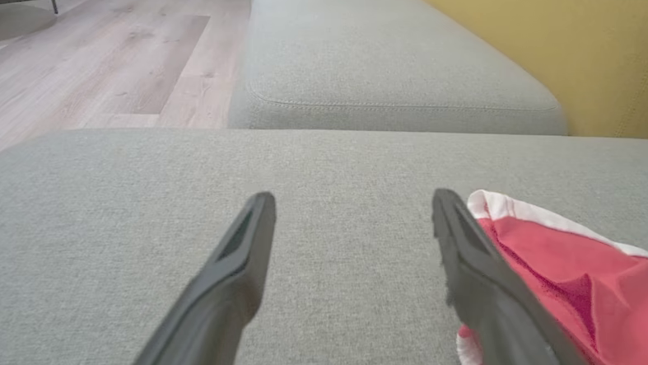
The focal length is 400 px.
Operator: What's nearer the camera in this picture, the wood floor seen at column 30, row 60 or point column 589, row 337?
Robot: I'd say point column 589, row 337.
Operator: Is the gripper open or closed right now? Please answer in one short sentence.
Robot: The gripper is open.
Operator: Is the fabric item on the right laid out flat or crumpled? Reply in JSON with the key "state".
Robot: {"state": "crumpled"}
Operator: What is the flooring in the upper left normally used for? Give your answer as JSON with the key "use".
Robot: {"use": "walking on"}
